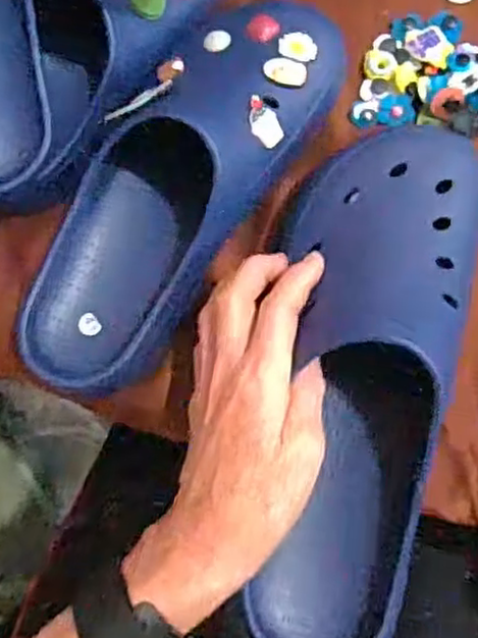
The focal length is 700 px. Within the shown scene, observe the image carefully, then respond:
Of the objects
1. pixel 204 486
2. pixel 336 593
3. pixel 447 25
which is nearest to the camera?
pixel 204 486

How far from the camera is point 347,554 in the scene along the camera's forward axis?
1.285 ft

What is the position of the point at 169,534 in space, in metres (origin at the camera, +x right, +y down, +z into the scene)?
(-0.031, 0.095, 0.347)

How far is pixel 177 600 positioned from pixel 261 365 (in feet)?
0.34

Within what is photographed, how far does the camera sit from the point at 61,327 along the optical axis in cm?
42.1

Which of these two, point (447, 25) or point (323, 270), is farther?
point (447, 25)

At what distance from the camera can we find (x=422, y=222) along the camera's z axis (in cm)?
37.8

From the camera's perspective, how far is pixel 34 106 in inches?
15.54

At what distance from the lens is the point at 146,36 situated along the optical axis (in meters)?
0.42

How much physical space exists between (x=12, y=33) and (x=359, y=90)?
0.23 metres

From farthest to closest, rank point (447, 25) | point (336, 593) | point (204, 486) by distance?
1. point (447, 25)
2. point (336, 593)
3. point (204, 486)

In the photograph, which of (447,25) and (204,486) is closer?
(204,486)

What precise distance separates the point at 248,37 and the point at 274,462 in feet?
0.84

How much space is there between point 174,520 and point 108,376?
0.11 metres

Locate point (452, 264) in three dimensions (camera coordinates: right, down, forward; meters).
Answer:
(0.115, -0.030, 0.369)

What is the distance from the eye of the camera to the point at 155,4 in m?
0.42

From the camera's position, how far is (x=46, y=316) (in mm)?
416

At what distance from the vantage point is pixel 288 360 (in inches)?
13.78

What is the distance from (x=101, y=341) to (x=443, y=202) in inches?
8.58

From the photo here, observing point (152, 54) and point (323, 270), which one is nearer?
point (323, 270)

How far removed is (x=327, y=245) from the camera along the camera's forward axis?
38.6 cm

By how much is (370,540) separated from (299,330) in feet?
0.40

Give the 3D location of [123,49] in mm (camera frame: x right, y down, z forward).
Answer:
(-71, -166, 409)
